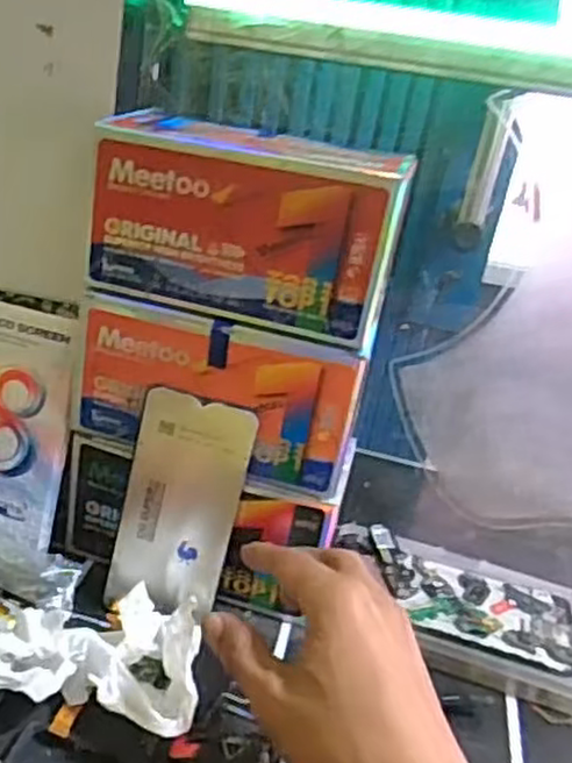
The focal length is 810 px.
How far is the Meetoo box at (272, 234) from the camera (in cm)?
48.8
